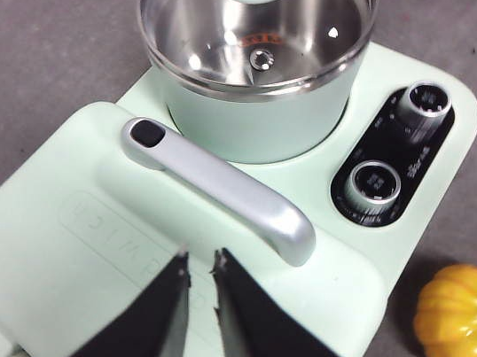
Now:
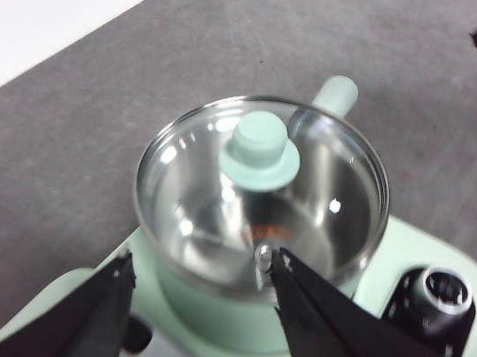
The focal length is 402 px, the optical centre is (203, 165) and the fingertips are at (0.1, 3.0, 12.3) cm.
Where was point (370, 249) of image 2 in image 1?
[353, 51]
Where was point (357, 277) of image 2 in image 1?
[340, 83]
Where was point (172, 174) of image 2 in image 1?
[176, 6]
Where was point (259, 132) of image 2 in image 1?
out of view
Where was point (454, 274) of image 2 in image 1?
[437, 85]
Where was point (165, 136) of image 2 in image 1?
out of view
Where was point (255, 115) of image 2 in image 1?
out of view
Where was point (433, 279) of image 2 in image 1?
[417, 91]
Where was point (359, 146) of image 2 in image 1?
out of view
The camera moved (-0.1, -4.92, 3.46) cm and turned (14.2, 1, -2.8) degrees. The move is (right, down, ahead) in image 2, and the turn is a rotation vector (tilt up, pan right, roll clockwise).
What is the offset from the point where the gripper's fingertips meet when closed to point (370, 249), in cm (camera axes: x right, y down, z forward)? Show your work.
Same point in image 1: (353, 51)
Lens distortion: small
Corrected for the turn = (353, 51) rotated by (-14.2, -1, 2.8) degrees = (343, 161)
Shift in y = 161 - 249 = -88 px
Pixels from centre = 161 - 165 = -4 px
Depth = (focal length · move down - pixels from centre · move ahead) / shift = (402 · (-4.92) - (-4) · 3.46) / (-88) = (-1977.84 - (-13.84)) / (-88) = -1964 / (-88) = 22.3 cm
Right of the camera = (x - centre x) · depth / focal length = (370 - 203) · 22.3 / 402 = 9.3 cm
Down from the camera = (y - centre y) · depth / focal length = (249 - 165) · 22.3 / 402 = 4.7 cm
Offset = (right, down, depth) - fingertips = (9.3, 4.7, 22.3) - (0.1, 3.0, 12.3) = (9.2, 1.7, 10.0) cm
Between the fingers? no
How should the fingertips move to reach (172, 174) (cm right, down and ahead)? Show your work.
Same point in image 1: (176, 6)
Lens distortion: small
Corrected for the turn = (176, 6) rotated by (-14.2, -1, 2.8) degrees = (176, 112)
Shift in y = 112 - 174 = -62 px
Pixels from centre = 112 - 165 = -53 px
Depth = (focal length · move down - pixels from centre · move ahead) / shift = (402 · (-4.92) - (-53) · 3.46) / (-62) = (-1977.84 - (-183.38)) / (-62) = -1794.46 / (-62) = 28.9 cm
Right of the camera = (x - centre x) · depth / focal length = (172 - 203) · 28.9 / 402 = -2.2 cm
Down from the camera = (y - centre y) · depth / focal length = (174 - 165) · 28.9 / 402 = 0.6 cm
Offset = (right, down, depth) - fingertips = (-2.2, 0.6, 28.9) - (0.1, 3.0, 12.3) = (-2.3, -2.4, 16.6) cm
Between the fingers? no
